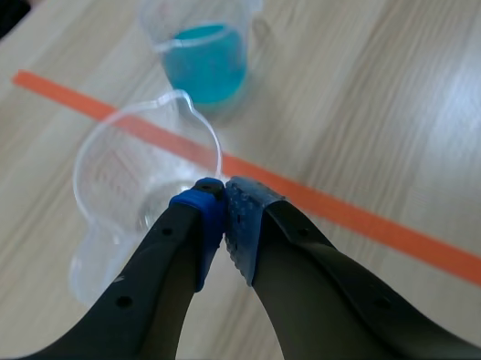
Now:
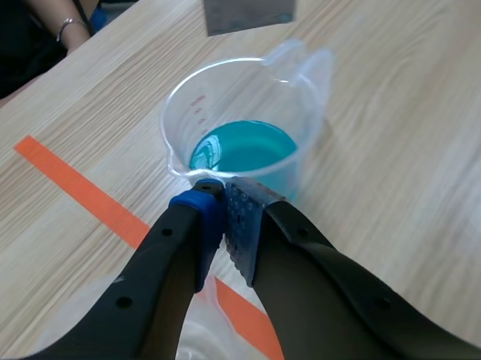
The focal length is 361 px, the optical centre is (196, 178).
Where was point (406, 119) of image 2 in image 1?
[325, 13]
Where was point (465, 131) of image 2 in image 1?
[367, 16]
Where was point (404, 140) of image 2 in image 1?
[324, 28]
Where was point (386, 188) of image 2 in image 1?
[312, 62]
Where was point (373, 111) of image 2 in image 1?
[300, 11]
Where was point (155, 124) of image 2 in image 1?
[129, 44]
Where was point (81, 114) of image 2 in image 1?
[65, 46]
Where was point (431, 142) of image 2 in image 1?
[343, 27]
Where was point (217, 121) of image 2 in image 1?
[180, 26]
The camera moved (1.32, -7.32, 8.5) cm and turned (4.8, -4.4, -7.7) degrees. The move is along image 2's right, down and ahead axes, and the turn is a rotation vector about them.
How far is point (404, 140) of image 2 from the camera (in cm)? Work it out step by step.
Match in image 1: (324, 28)
Lens distortion: small
Without the rotation = (324, 28) rotated by (-4.8, 4.4, 7.7) degrees = (369, 78)
Shift in y = 78 − 140 = -62 px
Pixels from centre = 78 − 178 = -100 px
Depth = (focal length × move down − pixels from centre × move ahead) / shift = (361 × (-7.32) − (-100) × 8.5) / (-62) = (-2642.52 − (-850)) / (-62) = -1792.52 / (-62) = 28.9 cm
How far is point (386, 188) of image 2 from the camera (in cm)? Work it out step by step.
Match in image 1: (312, 62)
Lens distortion: small
Without the rotation = (312, 62) rotated by (-4.8, 4.4, 7.7) degrees = (353, 110)
Shift in y = 110 − 188 = -78 px
Pixels from centre = 110 − 178 = -68 px
Depth = (focal length × move down − pixels from centre × move ahead) / shift = (361 × (-7.32) − (-68) × 8.5) / (-78) = (-2642.52 − (-578)) / (-78) = -2064.52 / (-78) = 26.5 cm
